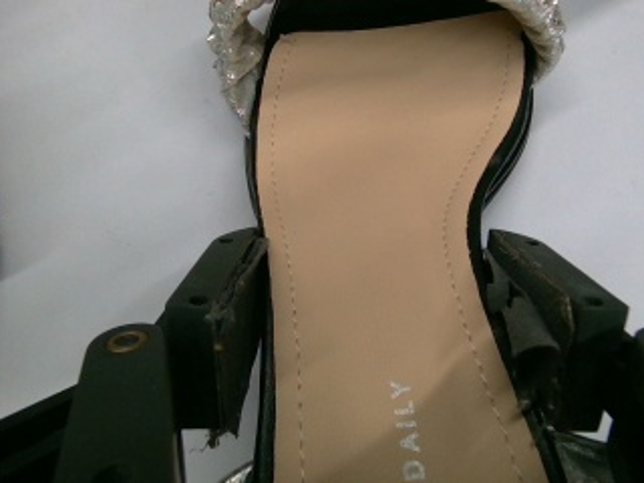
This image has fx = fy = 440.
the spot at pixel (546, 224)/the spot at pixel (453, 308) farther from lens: The spot at pixel (546, 224).
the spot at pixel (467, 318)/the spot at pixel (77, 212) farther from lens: The spot at pixel (77, 212).
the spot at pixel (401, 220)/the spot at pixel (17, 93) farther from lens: The spot at pixel (17, 93).
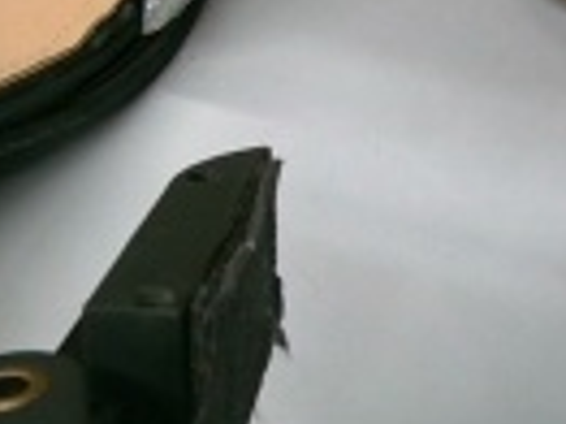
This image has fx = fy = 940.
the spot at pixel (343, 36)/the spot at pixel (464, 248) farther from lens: The spot at pixel (343, 36).
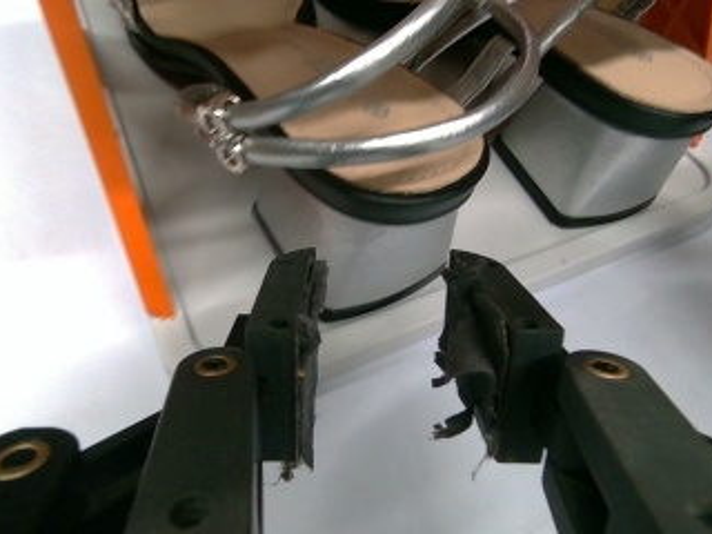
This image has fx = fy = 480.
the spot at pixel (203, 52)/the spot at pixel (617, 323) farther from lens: The spot at pixel (617, 323).
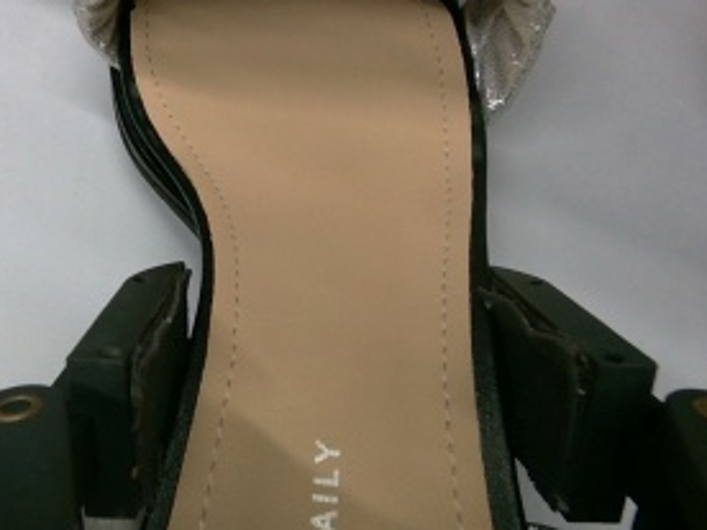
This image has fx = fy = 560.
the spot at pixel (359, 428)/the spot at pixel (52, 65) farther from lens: The spot at pixel (52, 65).
